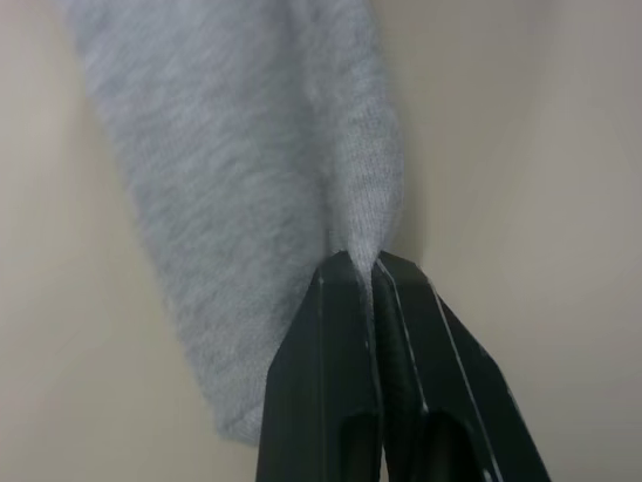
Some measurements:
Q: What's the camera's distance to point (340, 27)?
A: approximately 0.096m
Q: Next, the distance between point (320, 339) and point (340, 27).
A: approximately 0.066m
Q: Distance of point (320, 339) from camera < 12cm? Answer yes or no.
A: yes
